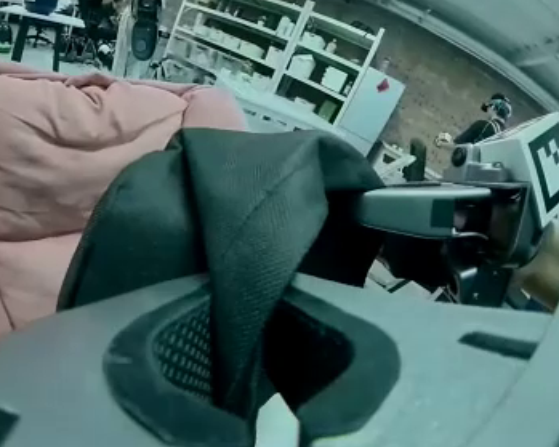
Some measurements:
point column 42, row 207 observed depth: 23.4 cm
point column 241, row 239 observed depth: 10.0 cm
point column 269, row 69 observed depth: 290.7 cm
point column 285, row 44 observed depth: 269.0 cm
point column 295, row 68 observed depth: 278.7 cm
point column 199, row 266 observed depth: 10.9 cm
